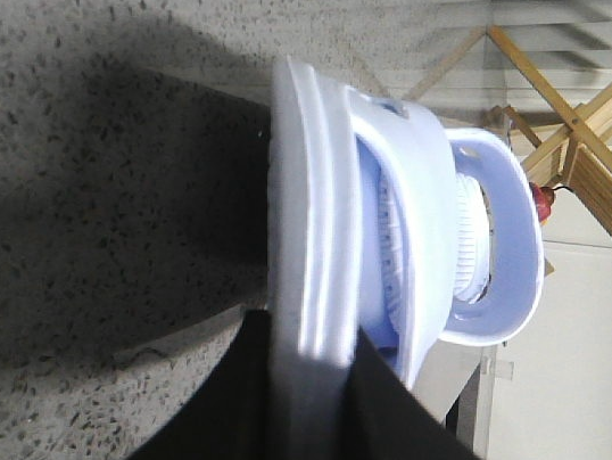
the surface at (224, 380) or the surface at (448, 280) farther away: The surface at (448, 280).
3D distance between the surface at (413, 229) and the surface at (383, 136): 24 mm.
camera depth of the surface at (514, 221): 232 mm.
the surface at (116, 247) distance from viewpoint: 153 mm.
